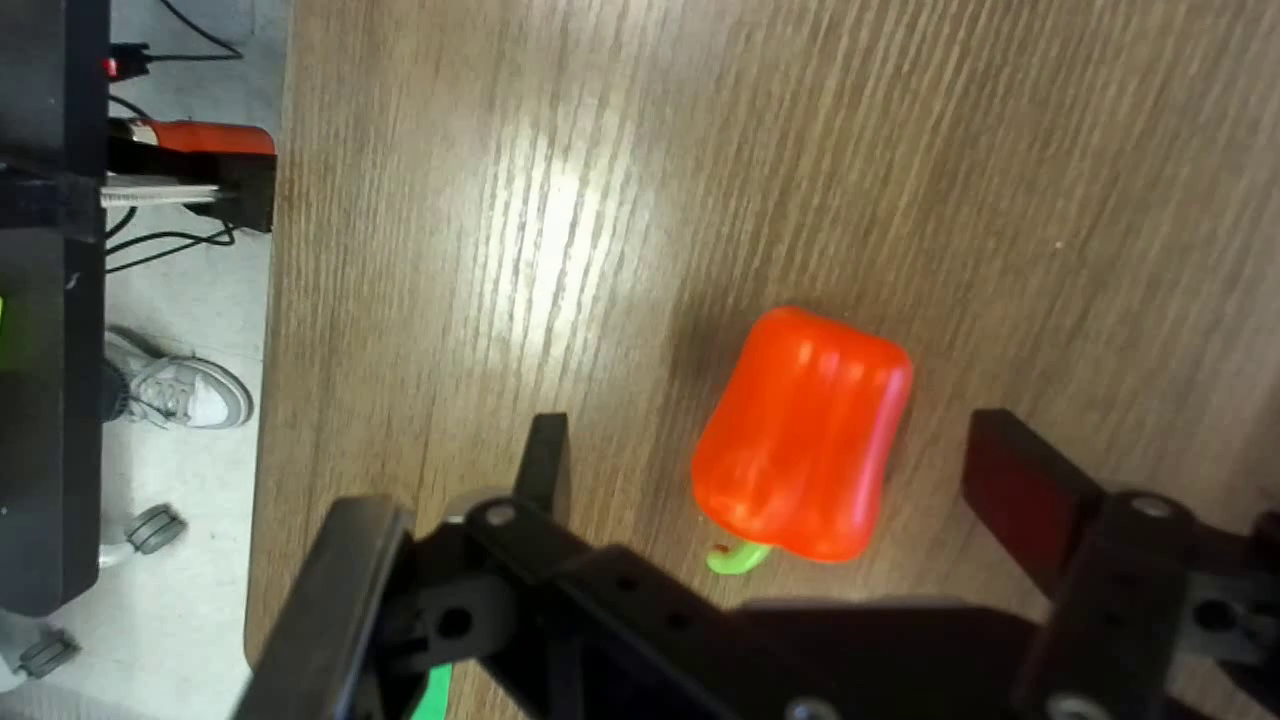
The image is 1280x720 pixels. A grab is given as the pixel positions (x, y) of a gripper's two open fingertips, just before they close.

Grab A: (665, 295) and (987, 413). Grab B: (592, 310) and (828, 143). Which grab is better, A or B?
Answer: A

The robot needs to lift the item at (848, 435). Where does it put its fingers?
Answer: [[677, 371], [922, 447]]

